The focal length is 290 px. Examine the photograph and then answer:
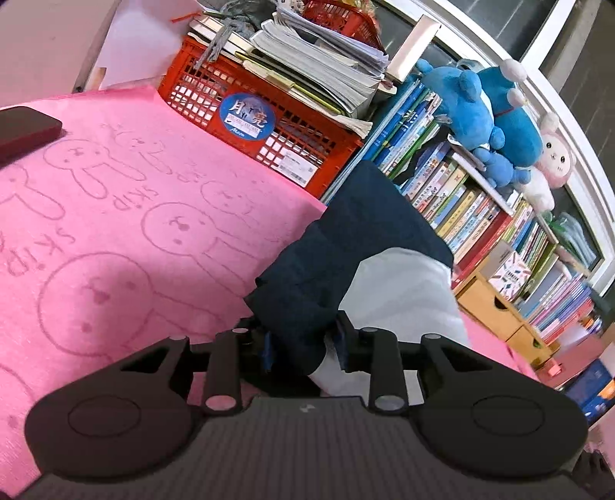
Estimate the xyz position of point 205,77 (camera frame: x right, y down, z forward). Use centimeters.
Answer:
(-17.7, -30.0, 41.4)

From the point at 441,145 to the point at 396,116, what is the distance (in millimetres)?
110

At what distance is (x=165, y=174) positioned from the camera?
0.254 metres

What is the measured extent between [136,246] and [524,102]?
641 millimetres

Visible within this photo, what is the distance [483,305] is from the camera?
553 mm

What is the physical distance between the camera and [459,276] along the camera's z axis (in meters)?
0.548

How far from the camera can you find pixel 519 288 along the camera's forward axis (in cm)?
54.9

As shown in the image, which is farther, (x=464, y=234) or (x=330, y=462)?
(x=464, y=234)

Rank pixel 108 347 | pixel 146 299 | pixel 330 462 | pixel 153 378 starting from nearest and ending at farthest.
pixel 330 462
pixel 153 378
pixel 108 347
pixel 146 299

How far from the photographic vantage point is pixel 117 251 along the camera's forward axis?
0.484 feet

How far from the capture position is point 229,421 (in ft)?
0.172

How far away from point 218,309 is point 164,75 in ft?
1.535

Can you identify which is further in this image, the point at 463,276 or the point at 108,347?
the point at 463,276

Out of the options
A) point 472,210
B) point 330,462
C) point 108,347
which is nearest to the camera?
point 330,462

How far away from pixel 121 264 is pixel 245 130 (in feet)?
1.206

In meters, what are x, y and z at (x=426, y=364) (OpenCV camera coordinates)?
(0.039, 0.038, 0.084)

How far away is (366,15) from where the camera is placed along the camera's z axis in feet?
1.231

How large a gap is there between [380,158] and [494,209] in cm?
28.5

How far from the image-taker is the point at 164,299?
147 mm

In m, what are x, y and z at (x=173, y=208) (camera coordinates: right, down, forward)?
(-0.110, -0.034, 0.218)

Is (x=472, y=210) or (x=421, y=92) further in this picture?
(x=472, y=210)

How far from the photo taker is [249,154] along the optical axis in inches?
18.15

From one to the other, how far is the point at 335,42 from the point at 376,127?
0.522 feet
